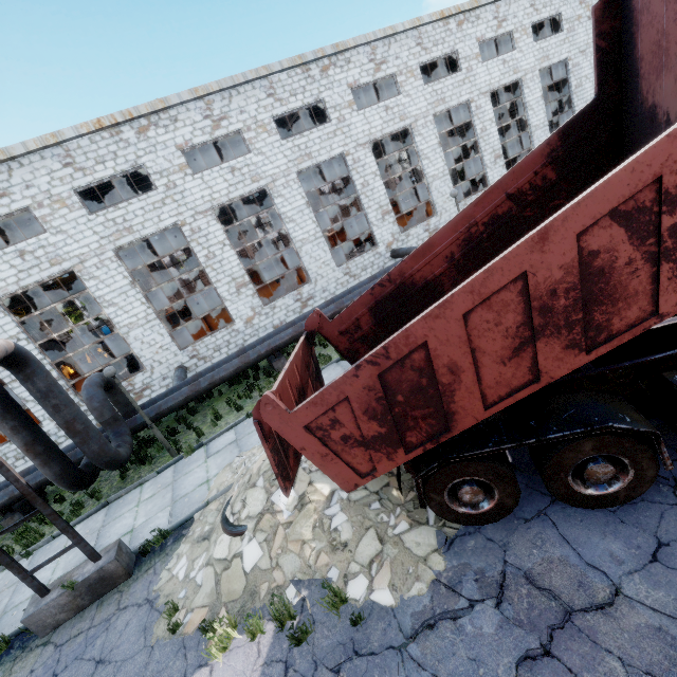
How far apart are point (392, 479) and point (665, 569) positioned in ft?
11.7

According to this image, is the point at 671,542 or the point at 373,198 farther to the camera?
the point at 373,198

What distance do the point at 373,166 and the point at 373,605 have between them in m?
18.9

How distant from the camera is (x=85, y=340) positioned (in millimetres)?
47031

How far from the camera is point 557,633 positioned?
3635mm

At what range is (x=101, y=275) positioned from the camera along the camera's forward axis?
46.9ft

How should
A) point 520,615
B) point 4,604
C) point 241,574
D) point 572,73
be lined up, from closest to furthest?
point 520,615
point 241,574
point 4,604
point 572,73

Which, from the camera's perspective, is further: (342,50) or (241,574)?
(342,50)

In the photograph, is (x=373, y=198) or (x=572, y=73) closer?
(x=373, y=198)

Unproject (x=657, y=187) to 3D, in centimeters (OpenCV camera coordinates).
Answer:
(259, -123, 275)

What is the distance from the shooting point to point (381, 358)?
3.75 m

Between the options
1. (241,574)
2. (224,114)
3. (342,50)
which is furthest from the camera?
(342,50)

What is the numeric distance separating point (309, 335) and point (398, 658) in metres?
5.13

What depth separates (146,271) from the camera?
29.8m

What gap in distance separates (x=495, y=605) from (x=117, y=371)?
96.9 ft

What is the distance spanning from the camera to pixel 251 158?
15.8 m

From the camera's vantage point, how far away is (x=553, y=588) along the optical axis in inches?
155

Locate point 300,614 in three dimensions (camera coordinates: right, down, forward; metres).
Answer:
(-0.55, 4.00, 4.91)

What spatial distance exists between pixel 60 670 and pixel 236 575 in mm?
3413

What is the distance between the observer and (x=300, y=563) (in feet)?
17.6

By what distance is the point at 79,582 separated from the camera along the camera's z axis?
659 cm

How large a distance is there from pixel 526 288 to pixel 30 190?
17457 millimetres

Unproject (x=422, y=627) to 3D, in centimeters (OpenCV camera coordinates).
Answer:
(104, 356, 417)
